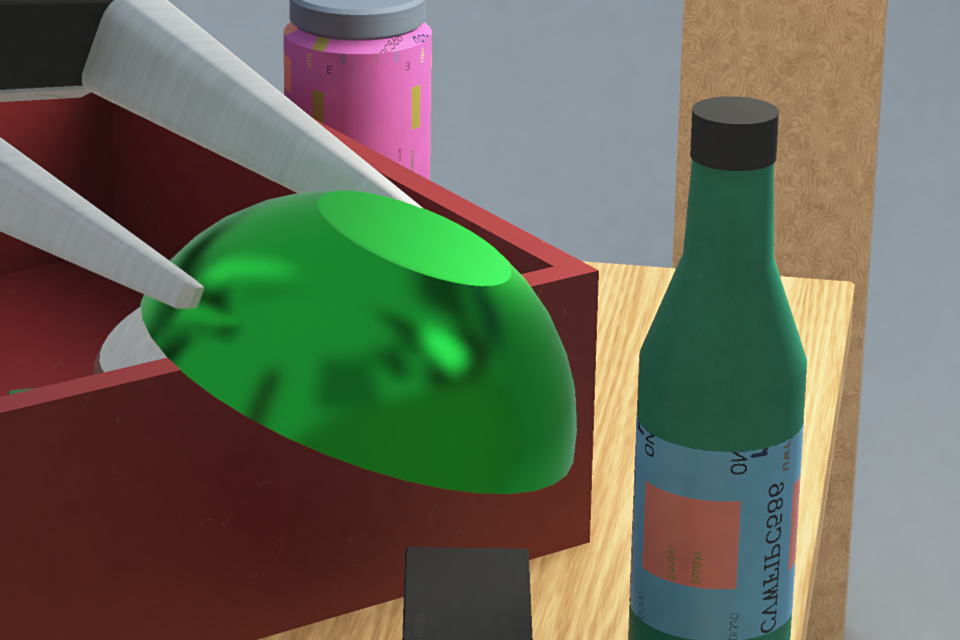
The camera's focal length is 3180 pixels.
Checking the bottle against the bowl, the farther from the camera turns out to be the bottle.
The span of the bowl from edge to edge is 77 millimeters.
